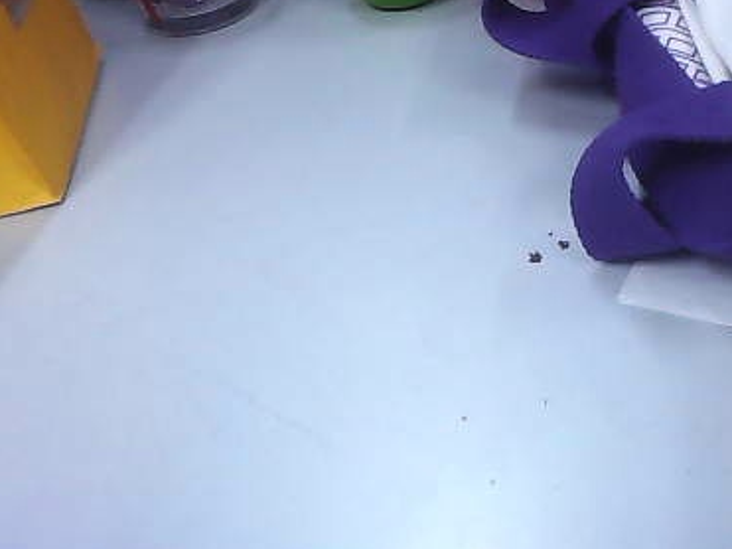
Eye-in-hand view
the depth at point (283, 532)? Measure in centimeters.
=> 24.7 cm.
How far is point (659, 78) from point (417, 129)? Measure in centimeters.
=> 12.2 cm.
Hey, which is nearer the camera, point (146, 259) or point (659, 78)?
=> Point (659, 78).
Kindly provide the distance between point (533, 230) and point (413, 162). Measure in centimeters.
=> 7.1 cm.
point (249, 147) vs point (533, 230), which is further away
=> Point (249, 147).
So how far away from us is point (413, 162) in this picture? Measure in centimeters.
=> 37.6 cm.
